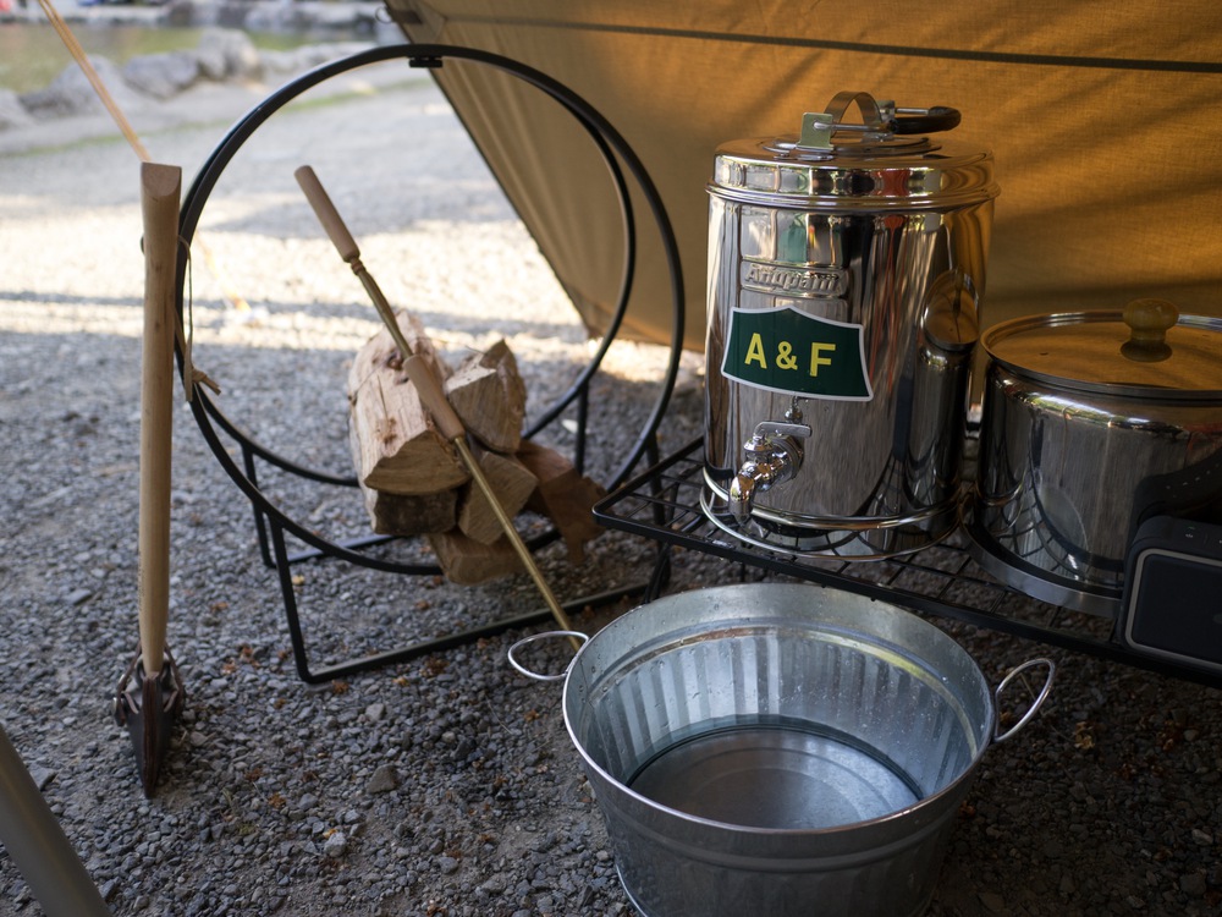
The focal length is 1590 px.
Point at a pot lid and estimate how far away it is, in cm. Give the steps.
Pixel: (858, 160)
Opposite edges: (714, 165), (990, 158)
Size in the image = sqrt((990 - 714)^2 + (165 - 158)^2) = 276 px
Real size: about 22.2 cm
Distance = focal length * real size / size in the image = 1590 * 22.2 / 276 = 127.9 cm
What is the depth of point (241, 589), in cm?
184.1
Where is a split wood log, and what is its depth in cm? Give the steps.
Pixel: (397, 421)
Opposite edges: (383, 330), (414, 494)
Size in the image = sqrt((414 - 383)^2 + (494 - 330)^2) = 167 px
Real size: about 17.3 cm
Distance = focal length * real size / size in the image = 1590 * 17.3 / 167 = 164.7 cm
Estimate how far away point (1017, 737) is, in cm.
153.4
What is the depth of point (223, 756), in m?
1.557
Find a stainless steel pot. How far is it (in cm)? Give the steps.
Pixel: (843, 328)
Opposite edges: (821, 552), (865, 93)
Size in the image = sqrt((865 - 821)^2 + (552 - 93)^2) = 461 px
Real size: about 37.8 cm
Distance = focal length * real size / size in the image = 1590 * 37.8 / 461 = 130.4 cm
